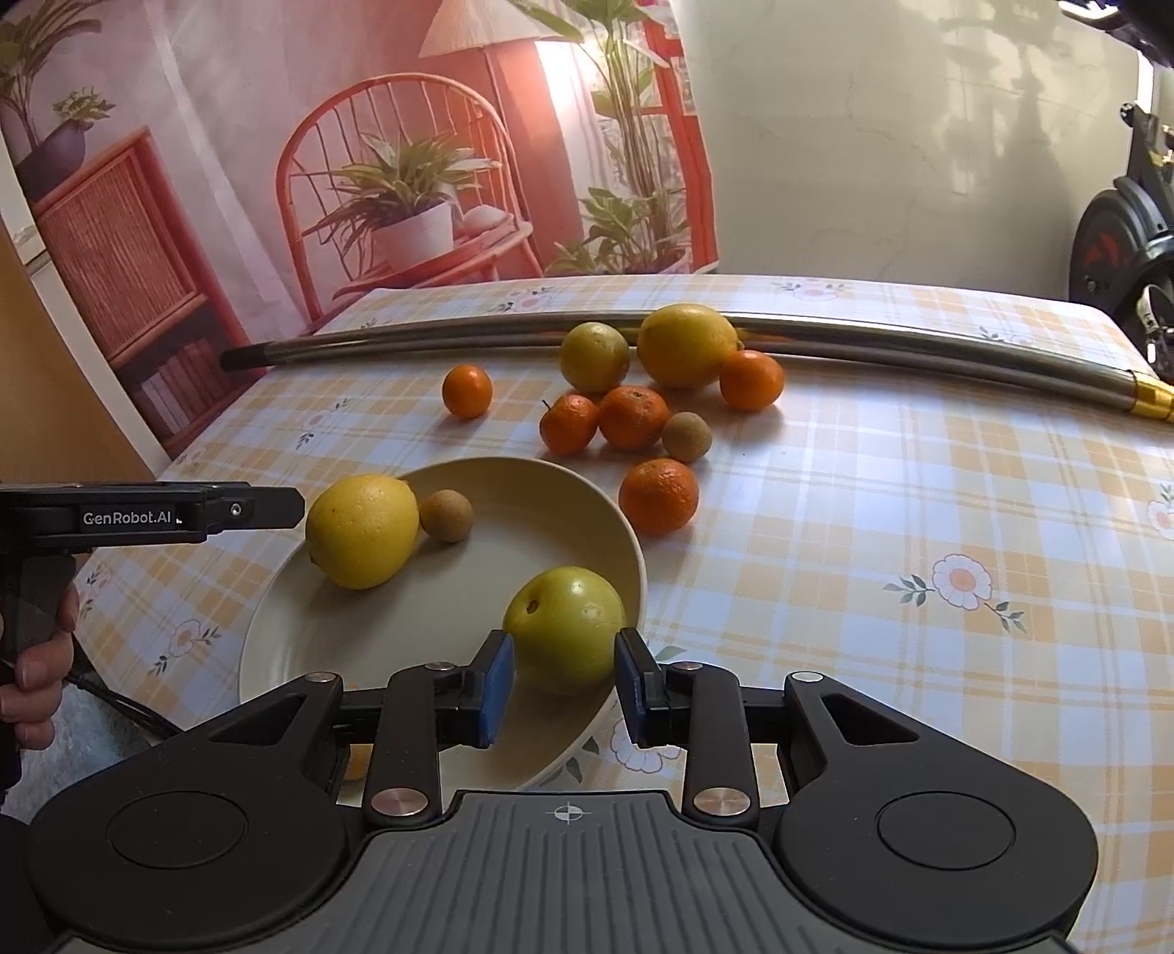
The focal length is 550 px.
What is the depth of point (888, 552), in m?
0.22
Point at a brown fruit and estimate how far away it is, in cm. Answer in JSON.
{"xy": [687, 439], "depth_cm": 27.9}
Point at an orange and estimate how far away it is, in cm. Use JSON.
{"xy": [658, 492], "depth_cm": 24.3}
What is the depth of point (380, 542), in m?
0.25
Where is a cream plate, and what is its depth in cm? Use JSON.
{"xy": [540, 518], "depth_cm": 27.3}
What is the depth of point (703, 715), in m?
0.08
